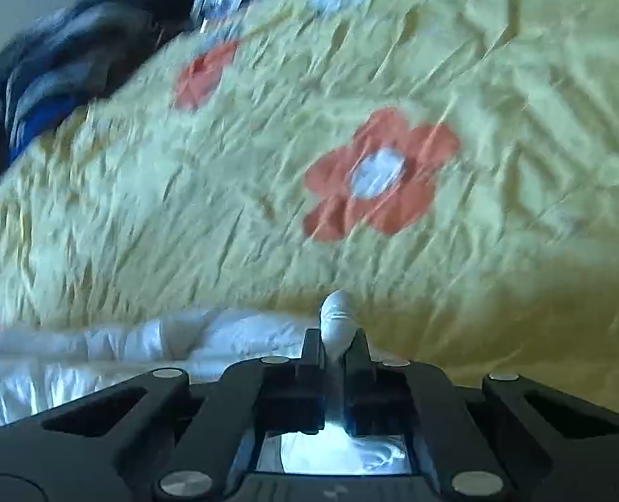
> What's the depth of the point at x=479, y=459 in this frame? Answer in a sentence.
I'd say 62 millimeters.
> I'd like the distance from the camera to the point at x=178, y=47. Tell me briefly.
Approximately 612 millimeters.
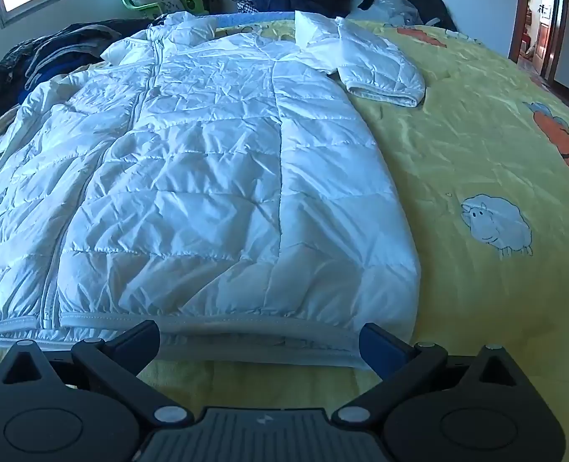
> What's the depth of the point at x=451, y=102 in this frame? Answer in a sentence.
I'd say 332 millimeters.
> I'd like the distance from the camera to the point at x=229, y=390. Tell me briefly.
Approximately 145 millimeters.
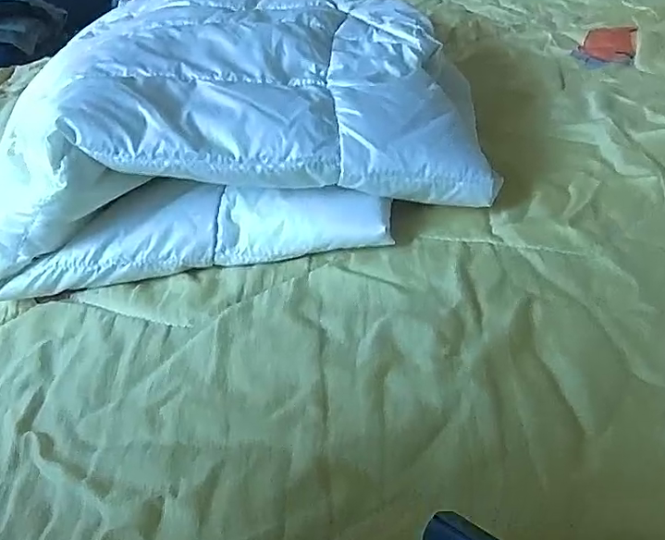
> What's the depth of the point at x=550, y=13 in this frame? Answer in a sentence.
I'd say 570 millimeters.
> I'd like the distance from the camera to the point at x=136, y=152. Tell me briefly.
Approximately 274 millimeters.
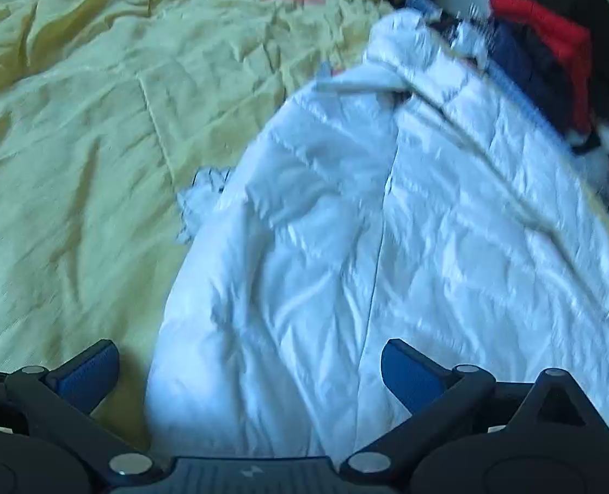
> What's the depth of the point at x=515, y=389 in this frame? Answer in a sentence.
I'd say 89 millimeters.
> I'd like the distance from the camera to the point at x=359, y=100. Tell me briefly.
Approximately 316 millimeters.
